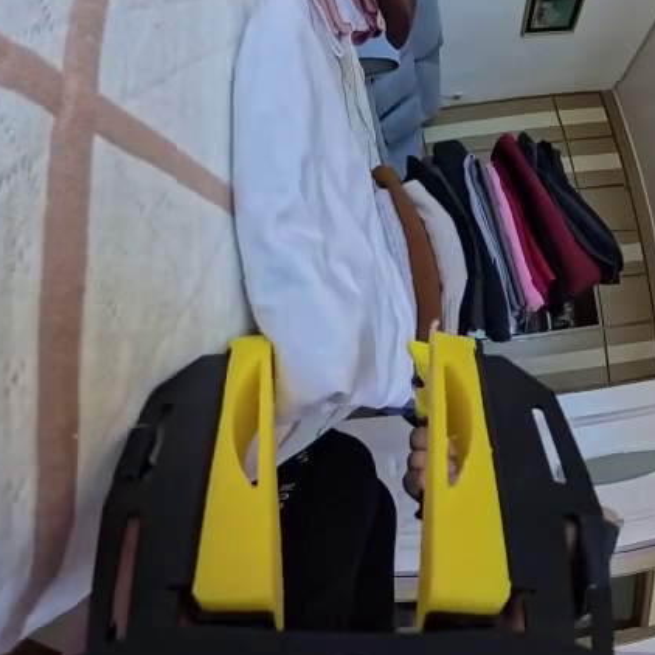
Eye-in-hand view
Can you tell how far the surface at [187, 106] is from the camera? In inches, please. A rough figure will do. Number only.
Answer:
5
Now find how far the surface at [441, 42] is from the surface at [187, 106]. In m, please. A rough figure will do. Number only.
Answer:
3.19
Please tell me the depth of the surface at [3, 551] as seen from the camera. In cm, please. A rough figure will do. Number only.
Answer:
6
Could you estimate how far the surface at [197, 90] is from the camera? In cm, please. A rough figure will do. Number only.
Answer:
14
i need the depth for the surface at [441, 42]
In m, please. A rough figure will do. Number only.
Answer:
2.58
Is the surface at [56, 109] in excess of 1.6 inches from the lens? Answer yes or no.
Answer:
yes
